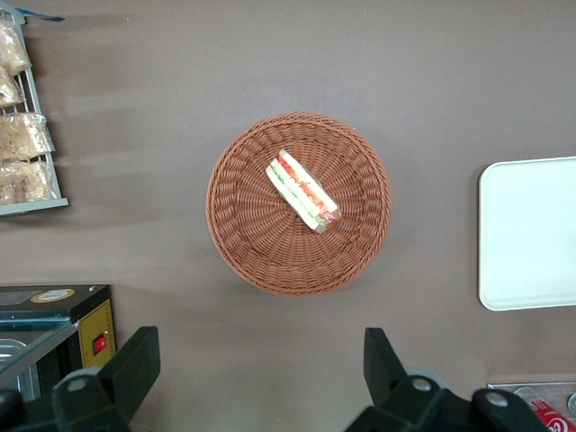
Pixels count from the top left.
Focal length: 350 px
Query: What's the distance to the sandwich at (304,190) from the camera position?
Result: approximately 19.9 inches
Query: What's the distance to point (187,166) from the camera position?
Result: approximately 23.6 inches
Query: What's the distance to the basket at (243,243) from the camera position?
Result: approximately 23.6 inches
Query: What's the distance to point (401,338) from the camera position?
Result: approximately 25.3 inches
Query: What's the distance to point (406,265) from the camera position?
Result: approximately 24.5 inches
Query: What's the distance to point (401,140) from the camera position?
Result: approximately 23.2 inches
